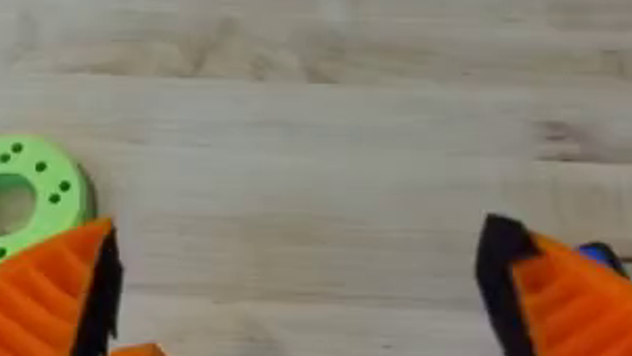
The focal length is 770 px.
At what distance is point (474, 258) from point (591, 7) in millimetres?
186

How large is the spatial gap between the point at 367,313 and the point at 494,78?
0.542 feet

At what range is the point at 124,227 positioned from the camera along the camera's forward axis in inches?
16.72

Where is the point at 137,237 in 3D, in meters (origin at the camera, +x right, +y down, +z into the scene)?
(-0.100, 0.033, 0.422)

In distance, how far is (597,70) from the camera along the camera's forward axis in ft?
1.535

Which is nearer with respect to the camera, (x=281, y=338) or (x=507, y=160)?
(x=281, y=338)

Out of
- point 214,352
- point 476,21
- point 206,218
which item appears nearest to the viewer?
point 214,352

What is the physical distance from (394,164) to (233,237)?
10.1 centimetres

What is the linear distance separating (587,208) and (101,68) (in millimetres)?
297

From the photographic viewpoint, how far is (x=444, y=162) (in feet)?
1.450

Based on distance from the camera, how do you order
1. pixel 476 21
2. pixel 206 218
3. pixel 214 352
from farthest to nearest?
1. pixel 476 21
2. pixel 206 218
3. pixel 214 352

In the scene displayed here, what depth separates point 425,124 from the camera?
0.452 metres

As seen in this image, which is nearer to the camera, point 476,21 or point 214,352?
point 214,352

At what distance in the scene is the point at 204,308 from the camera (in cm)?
40.4

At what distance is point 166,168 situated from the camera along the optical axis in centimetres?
43.9

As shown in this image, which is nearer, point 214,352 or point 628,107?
point 214,352

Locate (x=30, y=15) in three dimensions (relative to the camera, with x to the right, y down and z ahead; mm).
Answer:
(-182, -103, 485)

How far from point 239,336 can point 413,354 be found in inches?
3.58

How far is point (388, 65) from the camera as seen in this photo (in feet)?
1.540

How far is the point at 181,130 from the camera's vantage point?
1.477ft

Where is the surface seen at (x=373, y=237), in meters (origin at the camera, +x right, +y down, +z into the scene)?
(0.031, 0.033, 0.422)

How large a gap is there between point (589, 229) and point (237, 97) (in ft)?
0.702

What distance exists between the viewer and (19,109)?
1.496 feet
